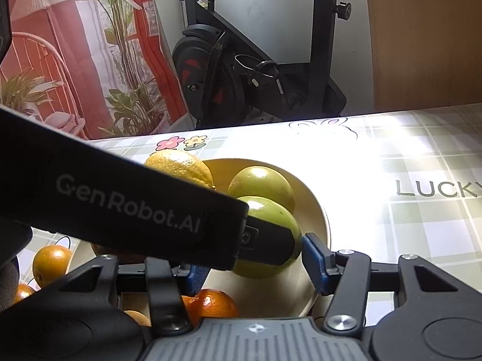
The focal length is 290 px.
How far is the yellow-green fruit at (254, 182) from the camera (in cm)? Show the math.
True size ≈ 4.2 cm
Opposite edges: (233, 177), (294, 194)
Size in the image = √((294 - 233)² + (194 - 177)²) = 63 px
Depth = focal length × true size / size in the image = 290 × 4.2 / 63 = 19.3 cm
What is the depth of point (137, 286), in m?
0.08
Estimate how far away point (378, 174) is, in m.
0.24
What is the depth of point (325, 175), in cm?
25.2
